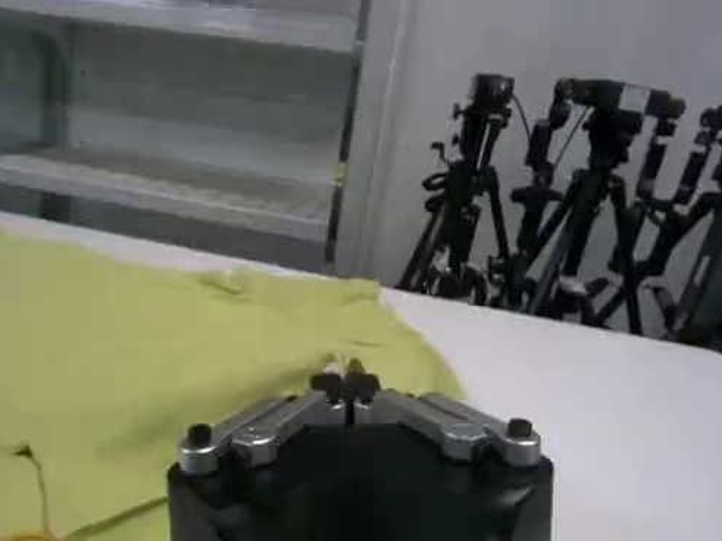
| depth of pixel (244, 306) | 43.6 cm |
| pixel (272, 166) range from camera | 132.7 cm |
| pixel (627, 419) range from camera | 36.5 cm |
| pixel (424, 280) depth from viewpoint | 105.6 cm |
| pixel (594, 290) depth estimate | 116.2 cm |
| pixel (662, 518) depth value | 27.5 cm |
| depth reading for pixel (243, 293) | 46.3 cm |
